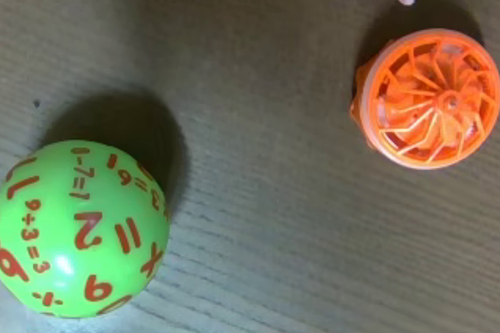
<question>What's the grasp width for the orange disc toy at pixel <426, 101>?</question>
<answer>around 2.0 inches</answer>
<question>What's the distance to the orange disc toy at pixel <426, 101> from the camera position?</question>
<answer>around 7.3 inches</answer>
